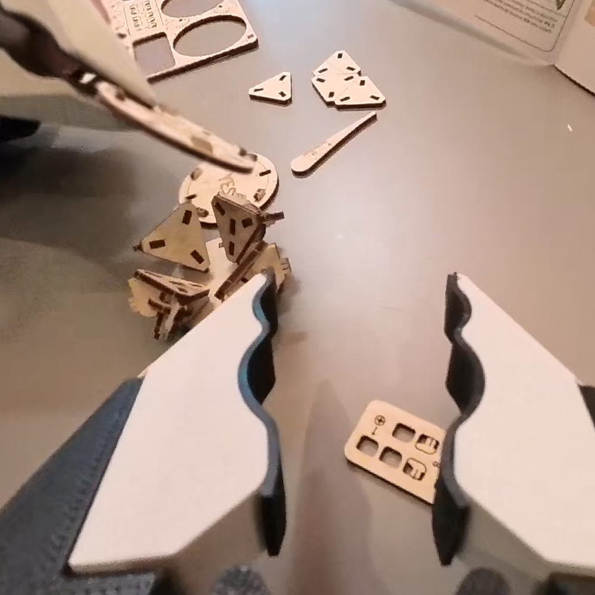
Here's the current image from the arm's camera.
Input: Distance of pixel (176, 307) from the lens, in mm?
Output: 196 millimeters
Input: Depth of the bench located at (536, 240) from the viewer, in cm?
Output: 20.3 centimeters
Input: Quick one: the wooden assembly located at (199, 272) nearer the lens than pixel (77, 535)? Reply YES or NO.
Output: NO
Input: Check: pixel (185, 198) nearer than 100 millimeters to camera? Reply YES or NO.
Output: NO
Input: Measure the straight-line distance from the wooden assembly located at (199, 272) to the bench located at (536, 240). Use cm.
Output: 15.1 centimeters
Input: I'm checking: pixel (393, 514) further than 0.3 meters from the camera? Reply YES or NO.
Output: NO
